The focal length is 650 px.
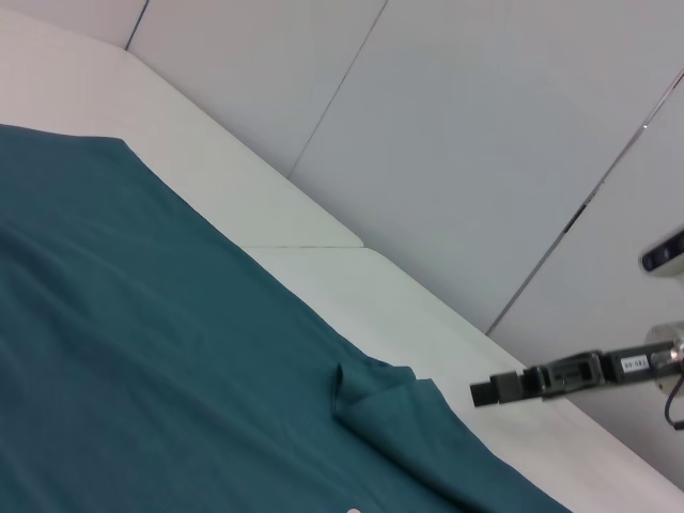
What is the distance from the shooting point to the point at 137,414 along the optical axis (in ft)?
1.179

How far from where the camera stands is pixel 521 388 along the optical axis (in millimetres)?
490

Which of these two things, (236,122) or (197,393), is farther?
(236,122)

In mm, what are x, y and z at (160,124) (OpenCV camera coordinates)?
(-232, -182, 870)

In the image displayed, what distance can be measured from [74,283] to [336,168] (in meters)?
0.590

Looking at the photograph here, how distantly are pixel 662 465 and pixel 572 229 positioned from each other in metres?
0.305

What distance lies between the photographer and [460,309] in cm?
89.5

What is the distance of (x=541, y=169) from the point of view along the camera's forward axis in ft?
2.747

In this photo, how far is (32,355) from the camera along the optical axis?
13.90 inches

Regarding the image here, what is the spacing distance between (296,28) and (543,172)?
16.94 inches

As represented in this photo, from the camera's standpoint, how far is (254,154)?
3.292 feet

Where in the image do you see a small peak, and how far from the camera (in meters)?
(369, 390), 0.513 meters

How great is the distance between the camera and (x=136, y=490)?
314mm

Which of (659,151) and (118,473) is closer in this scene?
(118,473)

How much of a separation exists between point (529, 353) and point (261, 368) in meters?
0.497

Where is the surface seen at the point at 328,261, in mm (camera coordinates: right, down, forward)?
(-8, 0, 757)

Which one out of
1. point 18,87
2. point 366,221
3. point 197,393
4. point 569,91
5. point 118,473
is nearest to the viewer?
point 118,473

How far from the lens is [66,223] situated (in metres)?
0.498
